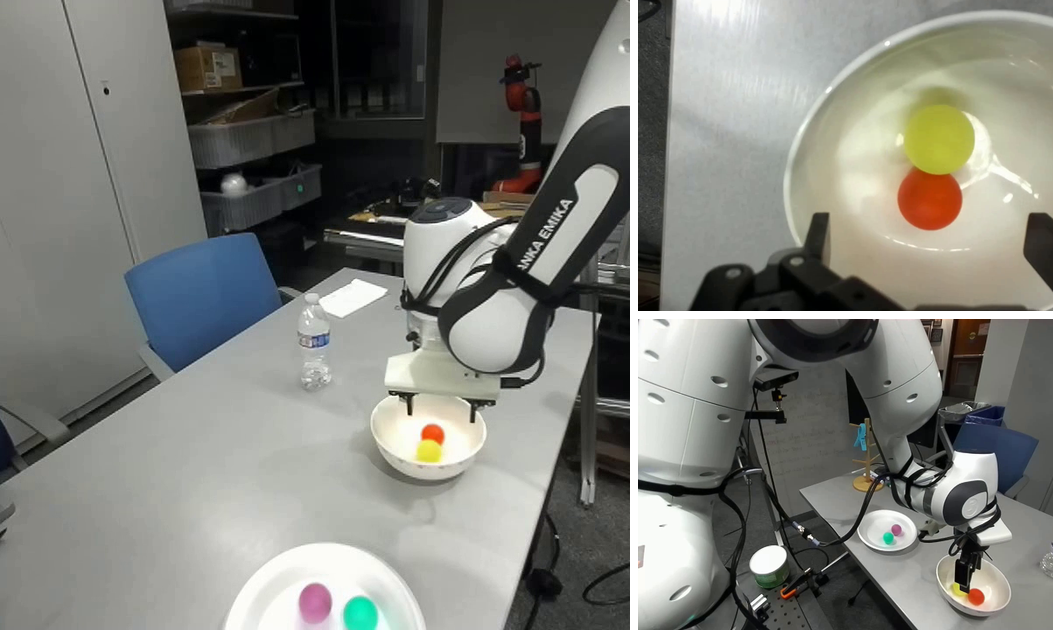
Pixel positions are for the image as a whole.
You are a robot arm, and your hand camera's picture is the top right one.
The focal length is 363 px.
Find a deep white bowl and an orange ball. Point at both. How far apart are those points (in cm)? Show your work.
Deep white bowl: at (844, 267), depth ≈ 21.1 cm
Orange ball: at (930, 201), depth ≈ 21.3 cm
Gap across the image ≈ 6.3 cm
Depth gap = 21.3 - 21.1 = 0.2 cm
Total distance = √(gap across the image² + depth gap²) = √(6.3² + 0.2²) = 6.3 cm
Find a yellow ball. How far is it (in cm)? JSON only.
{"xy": [938, 139], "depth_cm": 18.5}
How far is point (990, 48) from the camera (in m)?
0.16
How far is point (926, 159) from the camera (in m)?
0.19
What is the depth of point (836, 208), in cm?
21.6
